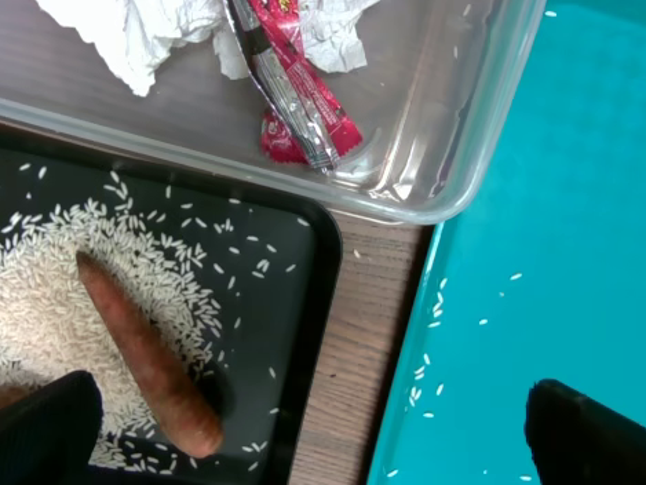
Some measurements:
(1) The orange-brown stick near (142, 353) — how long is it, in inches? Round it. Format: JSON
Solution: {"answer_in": 5}
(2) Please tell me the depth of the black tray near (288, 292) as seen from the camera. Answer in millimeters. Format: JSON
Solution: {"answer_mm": 254}
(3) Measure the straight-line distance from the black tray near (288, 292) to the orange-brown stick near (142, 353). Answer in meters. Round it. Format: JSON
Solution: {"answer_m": 0.08}
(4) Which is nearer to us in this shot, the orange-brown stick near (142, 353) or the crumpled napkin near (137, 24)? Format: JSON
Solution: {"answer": "crumpled napkin"}
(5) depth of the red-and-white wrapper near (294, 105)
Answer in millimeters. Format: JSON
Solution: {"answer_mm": 203}
